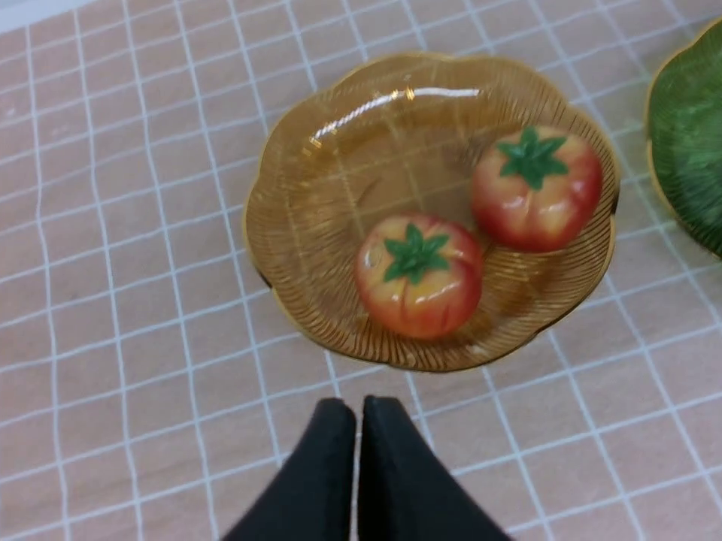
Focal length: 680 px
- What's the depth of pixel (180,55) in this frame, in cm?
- 60.0 centimeters
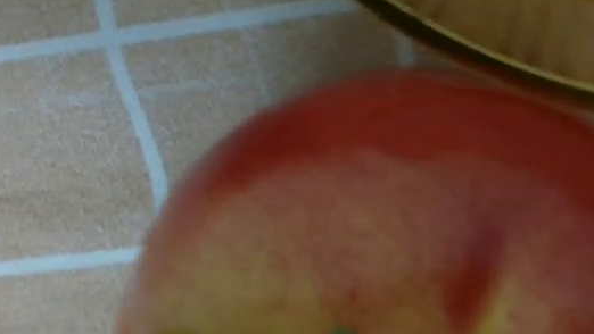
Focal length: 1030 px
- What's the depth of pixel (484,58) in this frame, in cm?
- 12.4 centimeters
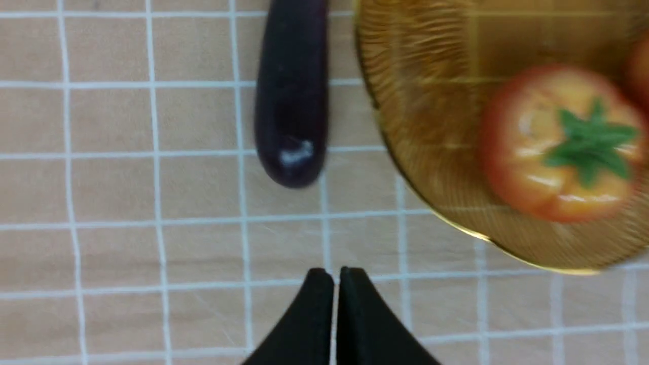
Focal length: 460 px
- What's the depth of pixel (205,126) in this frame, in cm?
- 27.7 centimeters
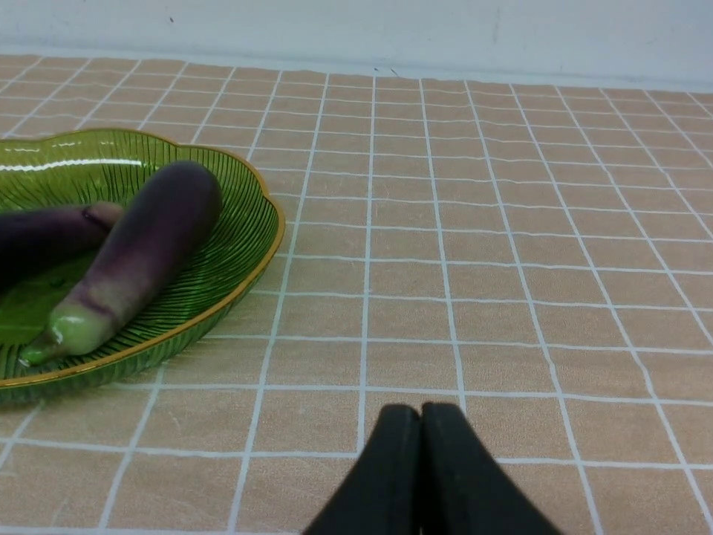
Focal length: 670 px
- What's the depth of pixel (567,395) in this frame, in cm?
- 32.8 centimeters
